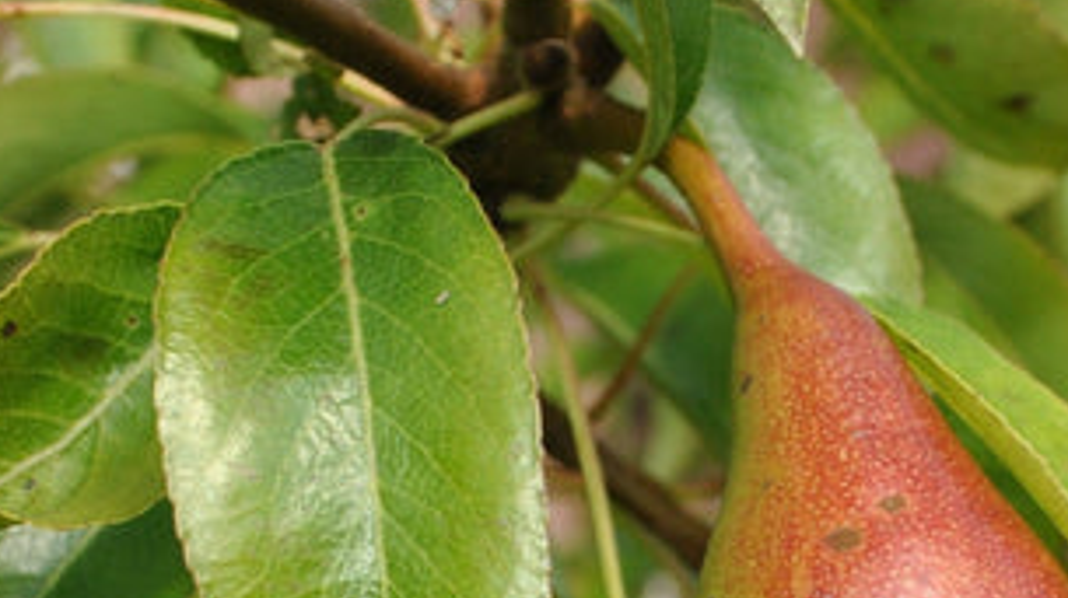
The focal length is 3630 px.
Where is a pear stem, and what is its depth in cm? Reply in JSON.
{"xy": [723, 215], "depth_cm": 30.5}
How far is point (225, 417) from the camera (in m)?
0.26
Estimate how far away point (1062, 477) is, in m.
0.27
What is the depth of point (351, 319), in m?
0.27
